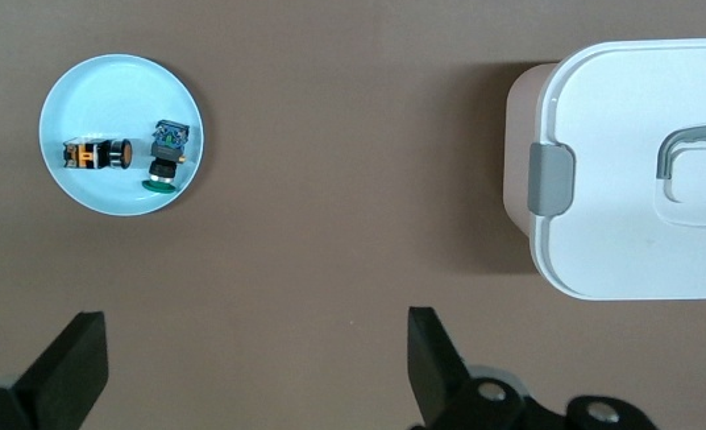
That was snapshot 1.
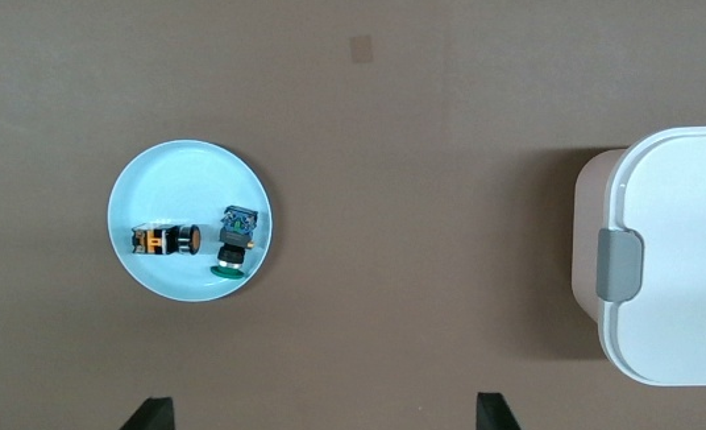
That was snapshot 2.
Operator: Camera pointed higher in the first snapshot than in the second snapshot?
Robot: no
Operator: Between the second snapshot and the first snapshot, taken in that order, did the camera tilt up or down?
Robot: down
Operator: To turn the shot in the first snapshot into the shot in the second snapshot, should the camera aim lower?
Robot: no
